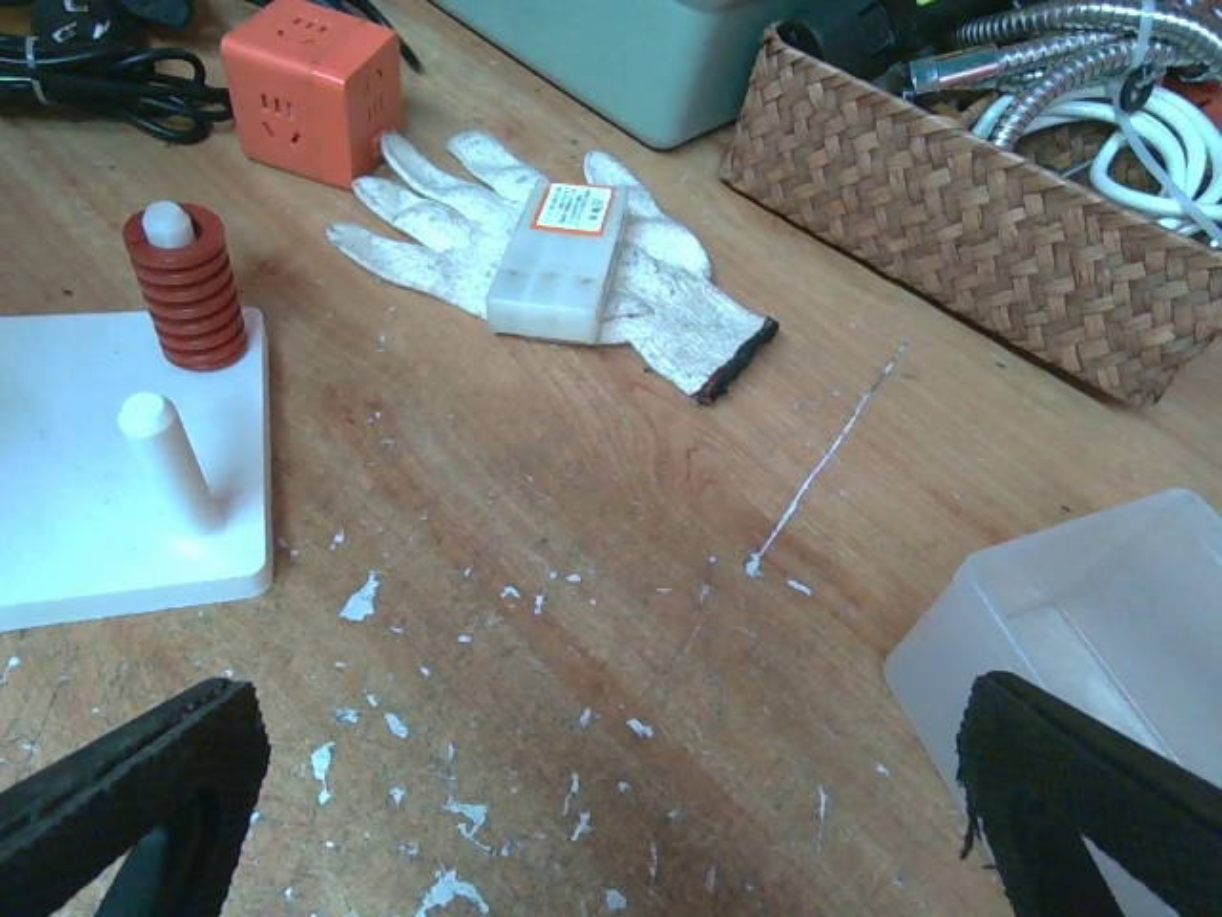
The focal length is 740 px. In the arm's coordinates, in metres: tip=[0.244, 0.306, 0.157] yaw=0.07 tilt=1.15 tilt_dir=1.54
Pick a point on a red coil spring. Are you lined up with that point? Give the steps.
Red coil spring: at (188, 287)
Spot straight below the gripper: (510, 887)
Gap right in the picture ~ -0.127 m
Gap up in the picture ~ 0.162 m
Picture right, in the arm's axes = (cos(yaw), sin(yaw)) = (cos(0.07), sin(0.07)) = (0.998, 0.070)
Picture up, in the arm's axes = (-sin(yaw), cos(yaw)) = (-0.070, 0.998)
Move = gap right * picture right + gap up * picture up = -0.127 * (0.998, 0.070) + 0.162 * (-0.070, 0.998) = (-0.138, 0.153) m
New position = tip + move = (0.244, 0.306) + (-0.138, 0.153) = (0.106, 0.459) m
Length of the move = sqrt((-0.138)**2 + 0.153**2) = 0.206 m
Lined up (within 0.02 m)? 0.206 >= 0.02, so no
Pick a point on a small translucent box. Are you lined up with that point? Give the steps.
Small translucent box: at (554, 276)
Spot straight below the gripper: (510, 887)
Gap right in the picture ~ -0.004 m
Gap up in the picture ~ 0.228 m
Picture right, in the arm's axes = (cos(yaw), sin(yaw)) = (cos(0.07), sin(0.07)) = (0.998, 0.070)
Picture up, in the arm's axes = (-sin(yaw), cos(yaw)) = (-0.070, 0.998)
Move = gap right * picture right + gap up * picture up = -0.004 * (0.998, 0.070) + 0.228 * (-0.070, 0.998) = (-0.020, 0.227) m
New position = tip + move = (0.244, 0.306) + (-0.020, 0.227) = (0.224, 0.533) m
Length of the move = sqrt((-0.020)**2 + 0.227**2) = 0.228 m
Lined up (within 0.02 m)? 0.228 >= 0.02, so no
